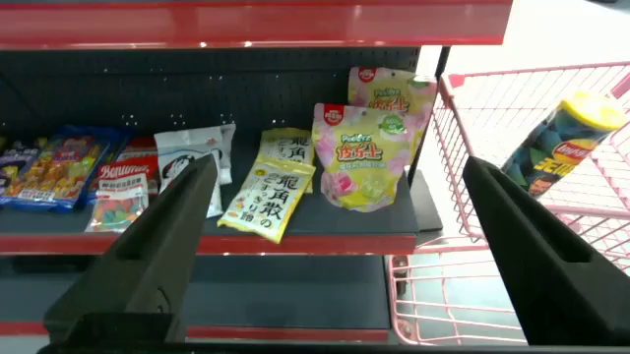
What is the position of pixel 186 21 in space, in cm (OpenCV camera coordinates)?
(-11.7, -14.7, 30.4)

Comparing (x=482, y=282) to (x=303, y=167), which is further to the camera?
(x=482, y=282)

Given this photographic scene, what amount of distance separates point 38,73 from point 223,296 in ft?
2.263

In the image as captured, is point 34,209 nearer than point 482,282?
Yes

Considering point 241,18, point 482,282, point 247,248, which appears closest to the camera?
point 241,18

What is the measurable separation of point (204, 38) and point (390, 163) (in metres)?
0.360

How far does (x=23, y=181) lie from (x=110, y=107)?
227 mm

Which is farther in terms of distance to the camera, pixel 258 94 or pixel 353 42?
pixel 258 94

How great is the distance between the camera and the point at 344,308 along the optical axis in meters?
0.889

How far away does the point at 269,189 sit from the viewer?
0.641 m

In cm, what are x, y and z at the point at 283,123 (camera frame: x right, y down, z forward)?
(-6.7, -12.6, 76.7)

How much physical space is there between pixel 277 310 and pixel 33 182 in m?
0.636

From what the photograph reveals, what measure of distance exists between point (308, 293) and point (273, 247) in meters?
0.377

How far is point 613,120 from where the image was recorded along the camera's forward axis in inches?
13.81

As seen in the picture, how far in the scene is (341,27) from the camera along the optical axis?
0.300 meters

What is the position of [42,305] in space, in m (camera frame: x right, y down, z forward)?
(-0.754, 0.363, 0.913)

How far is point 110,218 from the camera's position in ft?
2.035

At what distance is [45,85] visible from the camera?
0.705 meters

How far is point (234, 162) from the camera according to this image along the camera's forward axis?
72.2 cm

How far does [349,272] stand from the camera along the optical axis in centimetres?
94.7

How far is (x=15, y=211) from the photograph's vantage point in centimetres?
64.7

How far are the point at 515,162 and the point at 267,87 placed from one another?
486mm

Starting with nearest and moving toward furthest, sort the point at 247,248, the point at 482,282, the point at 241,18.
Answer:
1. the point at 241,18
2. the point at 247,248
3. the point at 482,282
